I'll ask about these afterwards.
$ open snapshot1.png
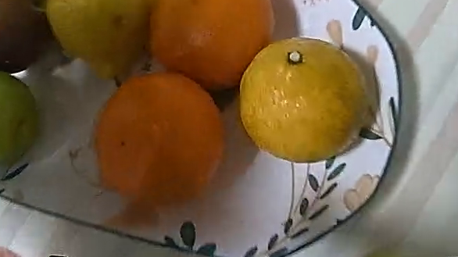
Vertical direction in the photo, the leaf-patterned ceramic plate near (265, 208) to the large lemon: up.
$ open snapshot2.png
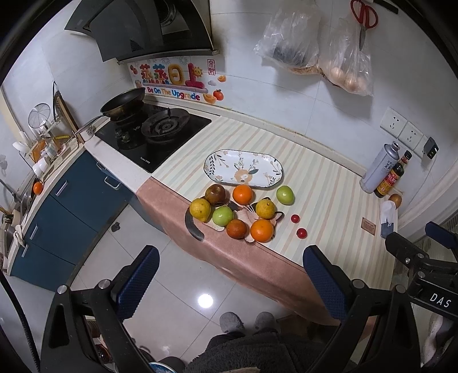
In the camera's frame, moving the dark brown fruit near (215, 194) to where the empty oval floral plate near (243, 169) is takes 9.1cm right, 8.8cm up and 10.9cm forward.
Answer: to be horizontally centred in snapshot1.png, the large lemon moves left.
